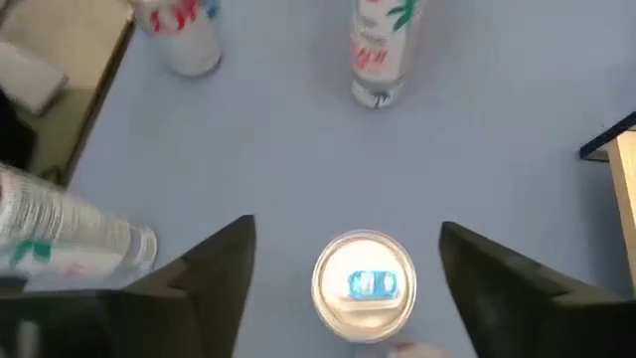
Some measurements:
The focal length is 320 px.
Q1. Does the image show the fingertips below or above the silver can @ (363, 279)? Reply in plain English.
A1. The fingertips appear above the silver can @ (363, 279) in the image.

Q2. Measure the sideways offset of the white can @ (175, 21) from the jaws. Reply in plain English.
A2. It comes to 15.3 cm to the left.

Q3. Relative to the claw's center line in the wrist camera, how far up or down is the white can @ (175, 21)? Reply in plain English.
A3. Roughly 9.1 cm up.

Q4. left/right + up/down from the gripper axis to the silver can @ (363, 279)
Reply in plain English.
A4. Go 0.9 cm to the right and 4.3 cm down.

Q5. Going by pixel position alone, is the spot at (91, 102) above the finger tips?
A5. Yes.

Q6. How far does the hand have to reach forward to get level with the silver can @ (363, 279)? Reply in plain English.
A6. About 3.2 cm, forward only.

